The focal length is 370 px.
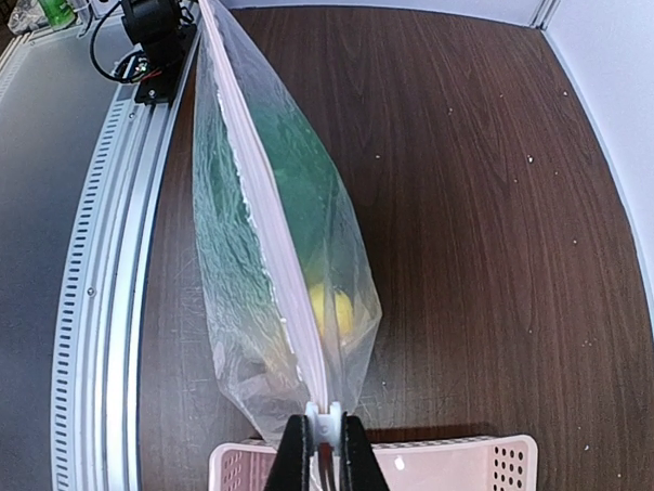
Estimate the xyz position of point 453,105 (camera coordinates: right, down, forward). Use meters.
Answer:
(0.192, -0.211, 0.509)

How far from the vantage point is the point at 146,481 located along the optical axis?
0.318 meters

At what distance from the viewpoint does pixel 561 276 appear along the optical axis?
0.417 metres

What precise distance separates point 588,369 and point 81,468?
64.0cm

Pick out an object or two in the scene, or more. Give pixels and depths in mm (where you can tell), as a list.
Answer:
- green vegetable [235,212]
- zipper [261,197]: 105 mm
- lemon [331,307]

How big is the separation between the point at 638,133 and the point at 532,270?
326 mm

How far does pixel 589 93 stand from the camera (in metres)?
0.537

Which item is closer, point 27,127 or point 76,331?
point 76,331

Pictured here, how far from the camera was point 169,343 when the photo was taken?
377mm

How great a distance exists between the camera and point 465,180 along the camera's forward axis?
1.514ft

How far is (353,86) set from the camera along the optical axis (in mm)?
515

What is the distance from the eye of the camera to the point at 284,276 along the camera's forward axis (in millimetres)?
99

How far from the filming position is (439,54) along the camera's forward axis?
552 mm

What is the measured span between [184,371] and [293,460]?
1.127 ft

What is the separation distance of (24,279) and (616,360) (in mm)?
824

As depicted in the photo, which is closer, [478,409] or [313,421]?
[313,421]

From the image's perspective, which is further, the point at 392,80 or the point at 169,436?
the point at 392,80

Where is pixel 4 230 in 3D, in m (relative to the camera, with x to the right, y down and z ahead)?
(-0.498, -0.021, 0.416)
